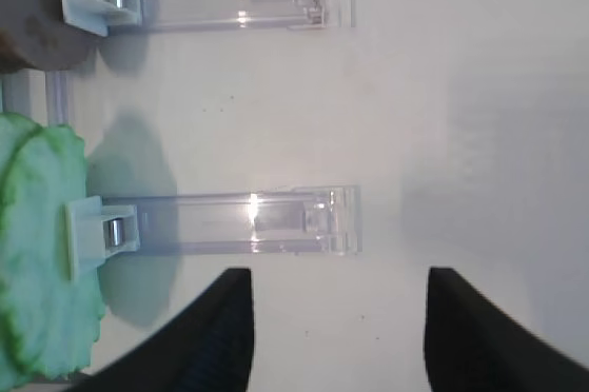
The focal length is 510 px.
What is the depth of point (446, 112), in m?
0.28
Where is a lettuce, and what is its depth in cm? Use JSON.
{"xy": [37, 246], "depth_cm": 23.1}
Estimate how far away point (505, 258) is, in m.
0.29
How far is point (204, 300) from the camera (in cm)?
9.9
